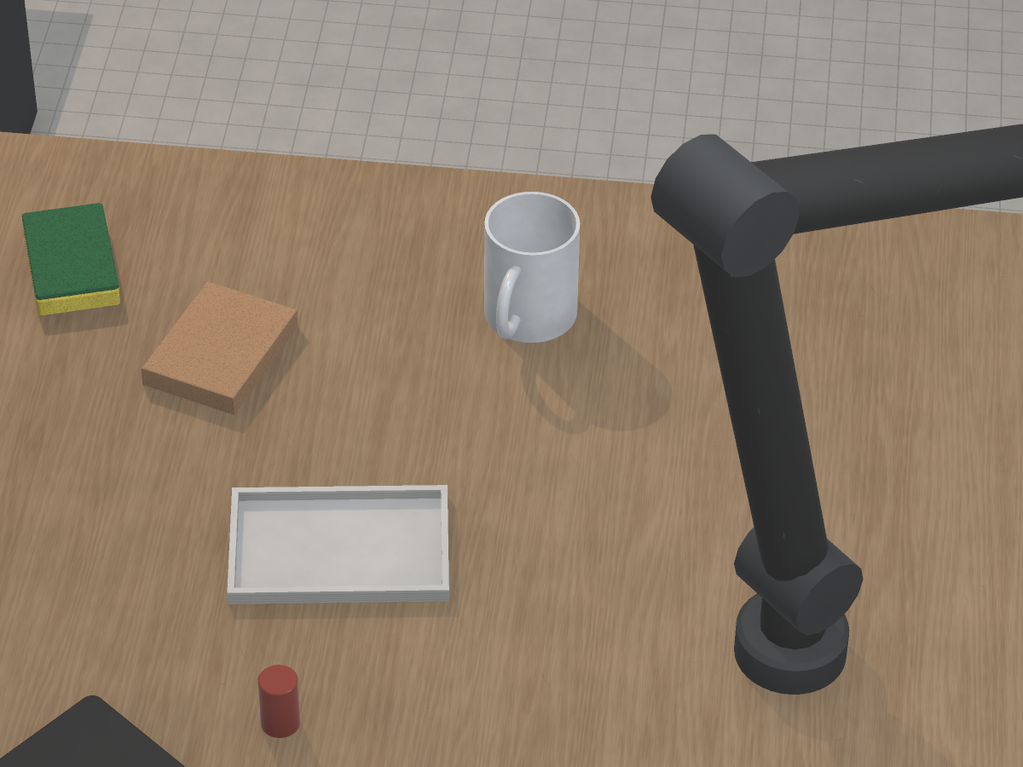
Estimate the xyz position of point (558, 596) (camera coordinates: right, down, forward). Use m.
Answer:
(0.036, 0.164, 2.598)

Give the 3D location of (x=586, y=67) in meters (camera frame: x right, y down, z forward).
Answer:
(0.101, -0.427, 4.556)

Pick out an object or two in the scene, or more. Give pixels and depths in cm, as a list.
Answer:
- sponge (71, 259): 283.1 cm
- cylinder (279, 700): 246.4 cm

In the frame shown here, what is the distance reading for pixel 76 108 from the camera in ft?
14.72

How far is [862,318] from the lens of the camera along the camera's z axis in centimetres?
282.4

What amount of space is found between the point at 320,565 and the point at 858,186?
62.3cm

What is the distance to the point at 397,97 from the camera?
14.790ft

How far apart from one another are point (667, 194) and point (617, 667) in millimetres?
520

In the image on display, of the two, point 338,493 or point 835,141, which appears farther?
point 835,141

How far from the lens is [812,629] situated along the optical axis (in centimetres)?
248.2

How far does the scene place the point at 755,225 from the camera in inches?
83.79

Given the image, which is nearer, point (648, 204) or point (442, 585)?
point (442, 585)

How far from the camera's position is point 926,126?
14.681 ft

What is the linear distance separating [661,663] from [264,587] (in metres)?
0.31

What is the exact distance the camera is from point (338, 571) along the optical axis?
2.61m

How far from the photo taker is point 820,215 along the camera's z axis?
2.18 m

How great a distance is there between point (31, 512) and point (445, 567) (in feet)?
1.10

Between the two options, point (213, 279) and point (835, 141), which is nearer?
point (213, 279)
